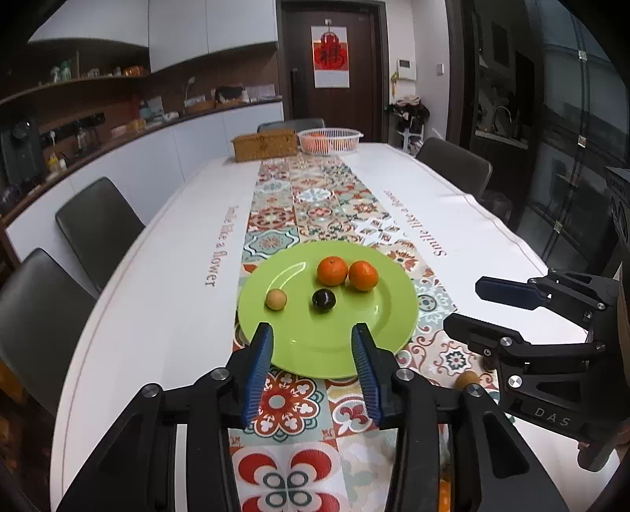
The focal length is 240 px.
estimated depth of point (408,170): 722 mm
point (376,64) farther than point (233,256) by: 1246 mm
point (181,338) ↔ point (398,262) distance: 332 mm
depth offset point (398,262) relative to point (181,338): 89 mm
